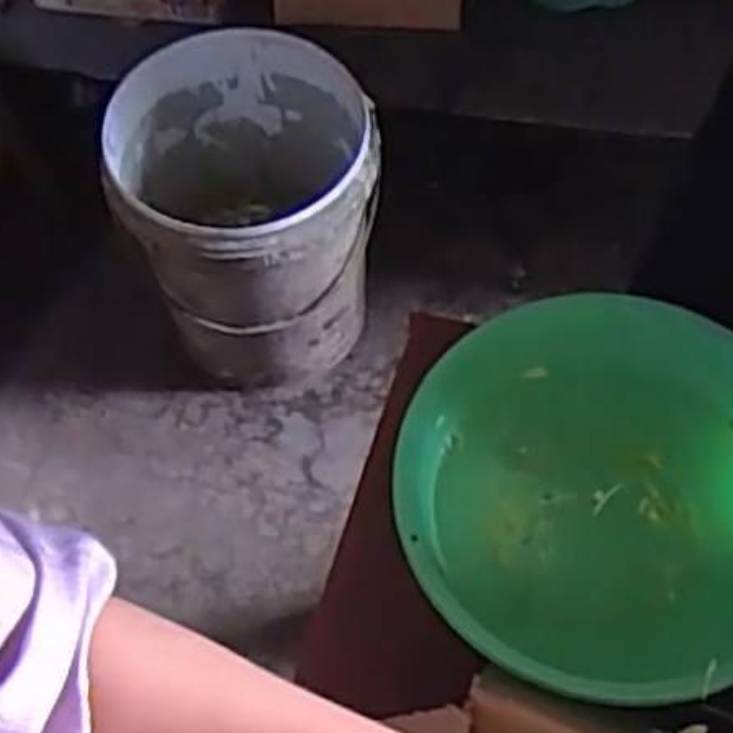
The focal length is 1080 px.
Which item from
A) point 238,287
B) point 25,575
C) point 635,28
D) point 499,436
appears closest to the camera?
point 25,575

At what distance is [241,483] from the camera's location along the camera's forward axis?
141.1cm

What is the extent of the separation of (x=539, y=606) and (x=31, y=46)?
107.9 centimetres

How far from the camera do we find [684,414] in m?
0.661

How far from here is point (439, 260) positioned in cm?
142.1

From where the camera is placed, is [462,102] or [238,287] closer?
[238,287]

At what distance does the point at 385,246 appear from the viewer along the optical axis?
1417 mm

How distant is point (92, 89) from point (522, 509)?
52.63 inches

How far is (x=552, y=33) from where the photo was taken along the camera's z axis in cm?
141.7

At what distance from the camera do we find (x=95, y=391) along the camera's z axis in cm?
145.1

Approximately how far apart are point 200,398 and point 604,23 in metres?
0.711

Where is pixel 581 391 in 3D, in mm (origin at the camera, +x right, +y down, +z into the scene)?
(134, 16, 674)

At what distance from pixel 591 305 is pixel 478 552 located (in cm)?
16.1

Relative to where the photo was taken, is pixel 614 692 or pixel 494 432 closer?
pixel 614 692

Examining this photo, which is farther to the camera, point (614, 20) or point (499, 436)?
point (614, 20)

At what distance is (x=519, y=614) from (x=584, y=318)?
17.9 centimetres

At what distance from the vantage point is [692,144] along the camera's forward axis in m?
1.378

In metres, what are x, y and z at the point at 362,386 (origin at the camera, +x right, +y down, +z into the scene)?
(-0.005, 0.029, 1.486)

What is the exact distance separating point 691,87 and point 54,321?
85.9 cm

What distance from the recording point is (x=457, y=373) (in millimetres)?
636

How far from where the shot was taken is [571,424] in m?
0.674

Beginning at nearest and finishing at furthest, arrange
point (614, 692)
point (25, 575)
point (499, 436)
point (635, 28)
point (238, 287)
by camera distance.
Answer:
point (25, 575), point (614, 692), point (499, 436), point (238, 287), point (635, 28)

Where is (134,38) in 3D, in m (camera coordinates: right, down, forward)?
(-0.288, -0.406, 1.388)
